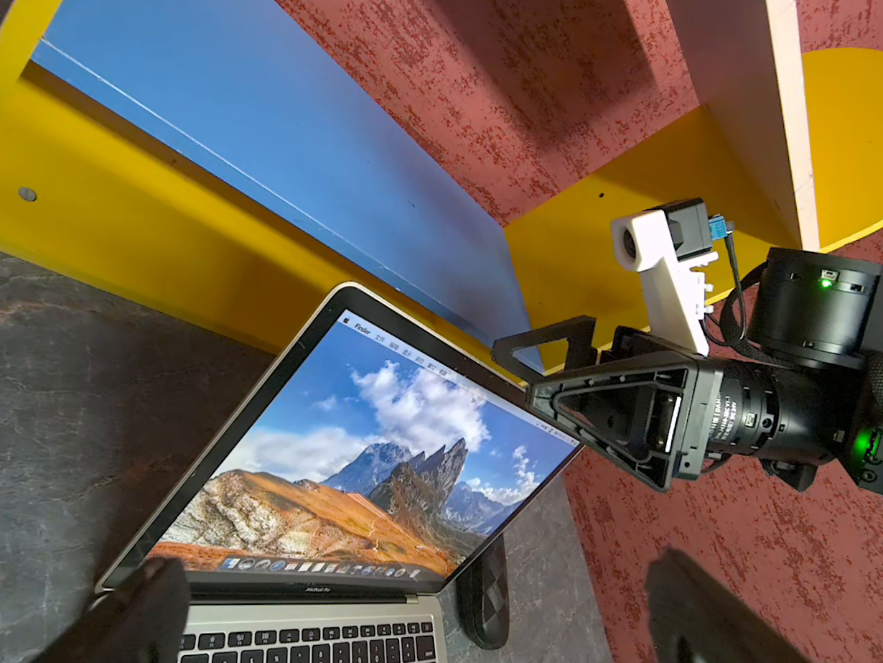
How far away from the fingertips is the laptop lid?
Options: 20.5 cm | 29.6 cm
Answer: 20.5 cm
